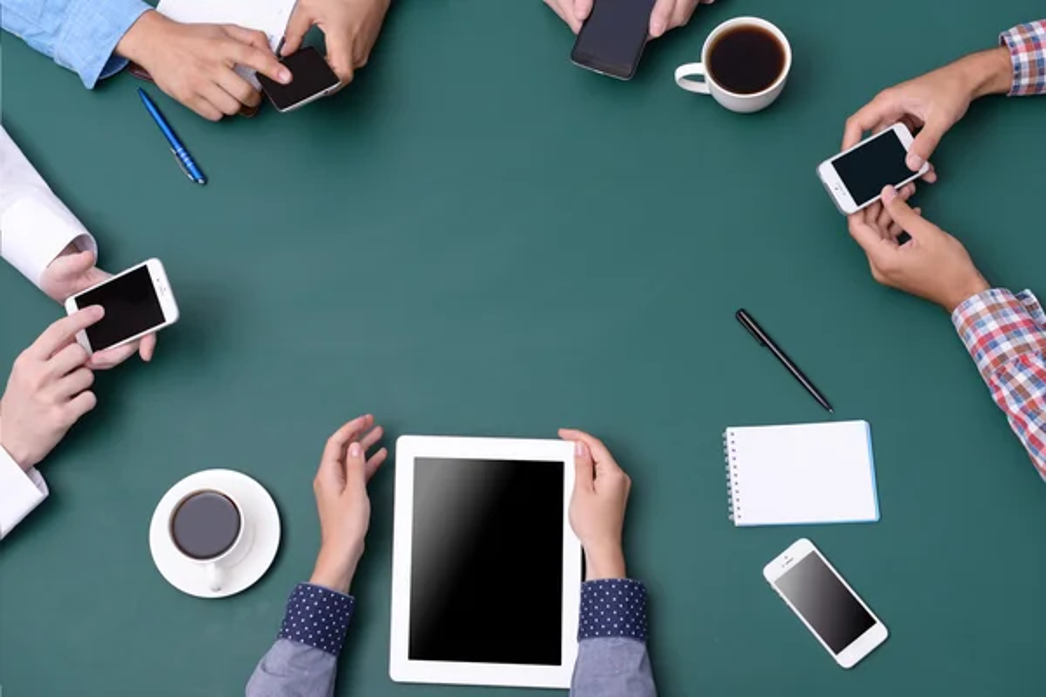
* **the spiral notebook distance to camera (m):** 1.39
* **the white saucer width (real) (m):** 0.13
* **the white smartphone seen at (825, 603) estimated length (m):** 0.13
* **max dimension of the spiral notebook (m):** 0.14
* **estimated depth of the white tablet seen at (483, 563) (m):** 1.37
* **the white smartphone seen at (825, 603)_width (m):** 0.06
